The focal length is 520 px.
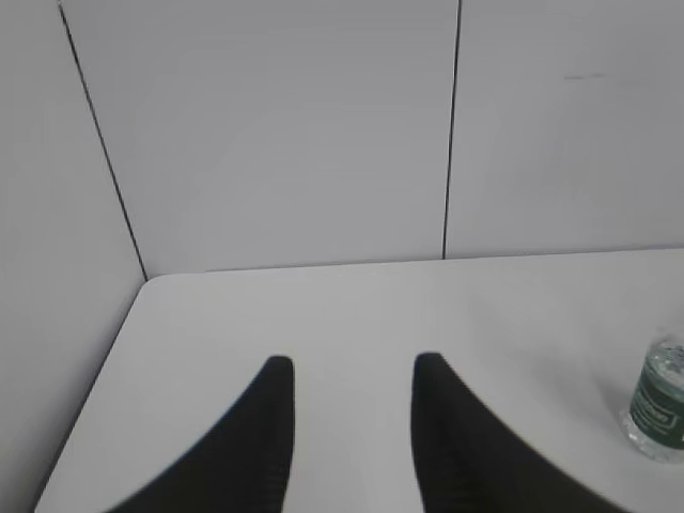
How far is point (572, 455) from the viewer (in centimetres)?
45.6

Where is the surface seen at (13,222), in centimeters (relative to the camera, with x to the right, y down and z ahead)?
(-27.8, -1.3, 44.9)

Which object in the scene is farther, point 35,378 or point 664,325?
point 664,325

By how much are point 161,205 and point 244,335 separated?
0.637 ft

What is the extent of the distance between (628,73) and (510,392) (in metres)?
0.38

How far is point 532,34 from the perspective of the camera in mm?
564

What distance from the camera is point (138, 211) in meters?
0.65

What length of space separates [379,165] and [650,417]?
14.61 inches

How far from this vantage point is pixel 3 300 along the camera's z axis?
0.43 meters

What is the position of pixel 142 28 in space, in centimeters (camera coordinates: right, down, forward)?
(-20.4, -21.4, 54.1)

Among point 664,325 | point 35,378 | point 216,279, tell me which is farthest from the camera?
point 216,279

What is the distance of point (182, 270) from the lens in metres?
0.69

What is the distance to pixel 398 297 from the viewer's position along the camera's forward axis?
2.083ft

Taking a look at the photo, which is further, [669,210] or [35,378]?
[669,210]

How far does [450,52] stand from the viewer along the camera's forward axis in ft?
1.86

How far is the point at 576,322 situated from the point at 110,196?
1.802 feet

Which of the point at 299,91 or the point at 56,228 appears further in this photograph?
the point at 299,91

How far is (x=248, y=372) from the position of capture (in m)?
0.55

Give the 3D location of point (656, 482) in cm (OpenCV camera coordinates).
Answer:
(25.8, 20.0, 43.3)

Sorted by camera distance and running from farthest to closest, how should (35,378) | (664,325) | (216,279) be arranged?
(216,279) → (664,325) → (35,378)

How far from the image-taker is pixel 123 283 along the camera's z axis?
633 mm

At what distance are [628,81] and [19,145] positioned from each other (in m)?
0.62

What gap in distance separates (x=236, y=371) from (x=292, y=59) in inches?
13.22
